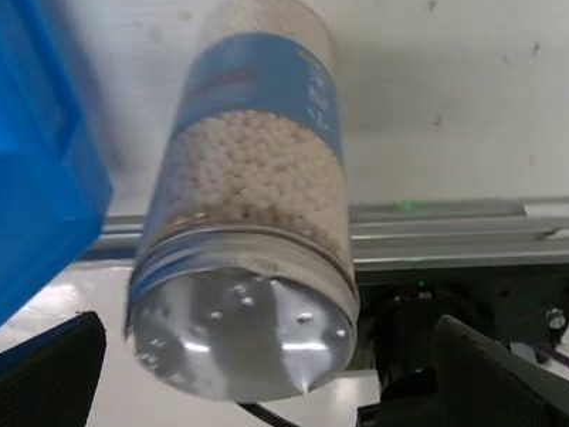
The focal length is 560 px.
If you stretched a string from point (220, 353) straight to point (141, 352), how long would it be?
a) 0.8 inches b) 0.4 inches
a)
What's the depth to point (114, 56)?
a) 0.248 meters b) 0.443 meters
a)
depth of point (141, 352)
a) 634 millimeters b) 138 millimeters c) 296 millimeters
b)
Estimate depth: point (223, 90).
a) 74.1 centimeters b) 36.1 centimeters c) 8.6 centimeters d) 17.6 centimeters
d)
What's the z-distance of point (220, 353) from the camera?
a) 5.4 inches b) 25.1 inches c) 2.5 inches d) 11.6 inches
a)
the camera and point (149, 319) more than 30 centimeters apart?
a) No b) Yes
a)
